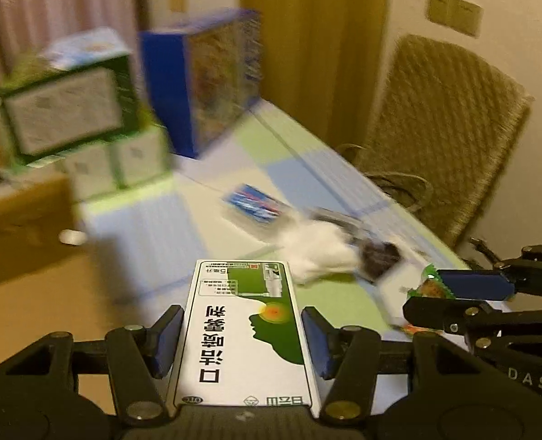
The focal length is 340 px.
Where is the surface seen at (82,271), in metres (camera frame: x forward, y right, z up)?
(0.392, -0.245, -0.067)

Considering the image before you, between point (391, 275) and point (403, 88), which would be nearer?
point (391, 275)

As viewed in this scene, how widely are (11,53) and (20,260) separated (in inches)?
46.60

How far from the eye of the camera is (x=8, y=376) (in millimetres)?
55

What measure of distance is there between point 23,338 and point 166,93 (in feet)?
1.406

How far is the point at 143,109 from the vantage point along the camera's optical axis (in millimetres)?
542

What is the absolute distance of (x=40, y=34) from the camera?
0.987 m

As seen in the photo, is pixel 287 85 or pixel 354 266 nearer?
pixel 354 266

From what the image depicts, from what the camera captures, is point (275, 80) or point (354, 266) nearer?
point (354, 266)

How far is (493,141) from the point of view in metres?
0.681

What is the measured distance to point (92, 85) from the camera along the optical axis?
0.396 metres

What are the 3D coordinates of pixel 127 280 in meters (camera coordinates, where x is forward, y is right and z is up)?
(0.394, -0.178, -0.075)

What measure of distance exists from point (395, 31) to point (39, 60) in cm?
94.4

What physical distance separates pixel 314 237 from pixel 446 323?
0.255 meters

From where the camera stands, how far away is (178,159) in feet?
1.946

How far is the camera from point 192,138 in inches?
22.16

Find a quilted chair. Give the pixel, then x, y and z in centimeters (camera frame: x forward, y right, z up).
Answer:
[449, 138], at (79.5, 47.6, 21.8)

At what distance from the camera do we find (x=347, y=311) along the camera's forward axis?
1.240 feet
